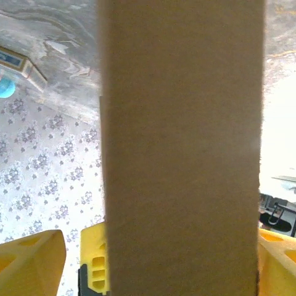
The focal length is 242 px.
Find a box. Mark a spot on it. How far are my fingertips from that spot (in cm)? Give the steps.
Where the fingertips would meet: at (150, 239), depth ≈ 9.3 cm
Box: at (181, 148), depth ≈ 5.8 cm
Ahead = object depth - fingertip depth = 5.8 - 9.3 = -3.5 cm
Right of the fingertips ≈ 0.7 cm
Down from the fingertips ≈ -3.5 cm
Straight-line distance = sqrt(ahead^2 + right^2 + down^2) = sqrt((-3.5)^2 + 0.7^2 + (-3.5)^2) = 5.0 cm
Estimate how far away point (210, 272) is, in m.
0.066
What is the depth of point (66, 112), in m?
0.679
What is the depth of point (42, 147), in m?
0.723
